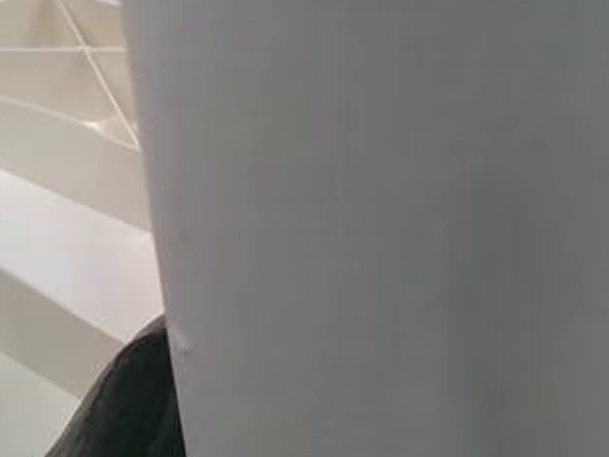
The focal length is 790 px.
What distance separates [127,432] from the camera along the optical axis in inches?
2.40

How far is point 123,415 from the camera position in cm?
6.3

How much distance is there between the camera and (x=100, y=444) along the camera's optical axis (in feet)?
0.20

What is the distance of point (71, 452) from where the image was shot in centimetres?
6.2

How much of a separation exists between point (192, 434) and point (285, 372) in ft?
0.04

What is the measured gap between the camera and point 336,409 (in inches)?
2.02

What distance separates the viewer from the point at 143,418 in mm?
62

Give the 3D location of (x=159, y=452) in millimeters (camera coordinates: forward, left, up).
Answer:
(59, 11, -17)

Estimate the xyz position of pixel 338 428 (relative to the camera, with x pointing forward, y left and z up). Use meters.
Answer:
(0.052, -0.002, -0.013)

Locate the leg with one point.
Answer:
(467,174)

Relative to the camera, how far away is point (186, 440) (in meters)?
0.06

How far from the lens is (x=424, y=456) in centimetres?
5.1
